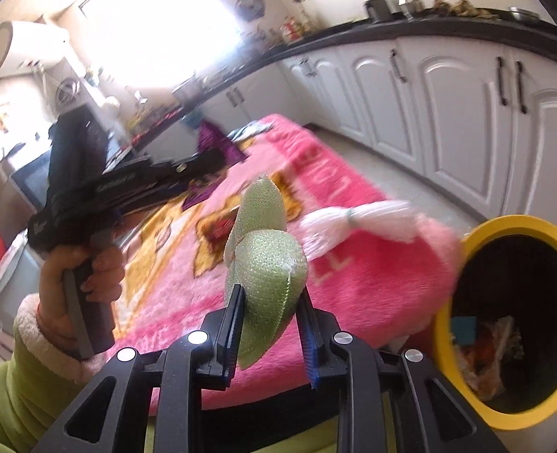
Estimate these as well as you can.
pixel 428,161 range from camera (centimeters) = 80
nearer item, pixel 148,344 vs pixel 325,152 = pixel 148,344
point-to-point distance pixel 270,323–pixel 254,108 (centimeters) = 182
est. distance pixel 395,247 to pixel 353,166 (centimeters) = 119
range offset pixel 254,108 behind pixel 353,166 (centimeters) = 34
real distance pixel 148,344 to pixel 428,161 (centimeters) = 105
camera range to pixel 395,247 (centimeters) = 23
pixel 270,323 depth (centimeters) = 11
